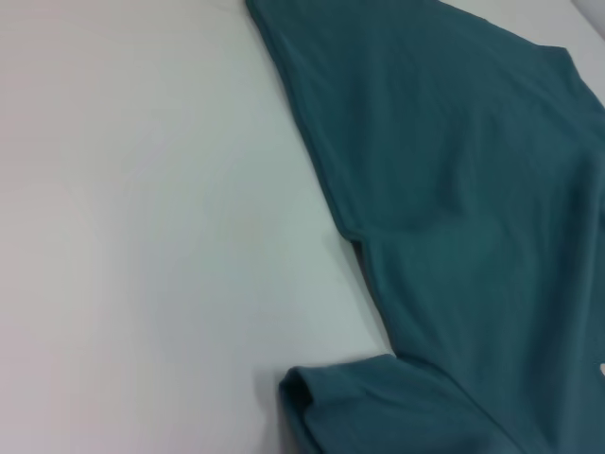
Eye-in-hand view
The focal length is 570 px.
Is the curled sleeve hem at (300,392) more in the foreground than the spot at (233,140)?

Yes.

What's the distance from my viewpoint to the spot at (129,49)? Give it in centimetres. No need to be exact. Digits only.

33

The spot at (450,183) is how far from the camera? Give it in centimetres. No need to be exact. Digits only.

42

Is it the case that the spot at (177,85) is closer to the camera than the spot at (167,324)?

No.

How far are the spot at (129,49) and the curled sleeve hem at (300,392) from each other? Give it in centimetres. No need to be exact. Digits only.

22

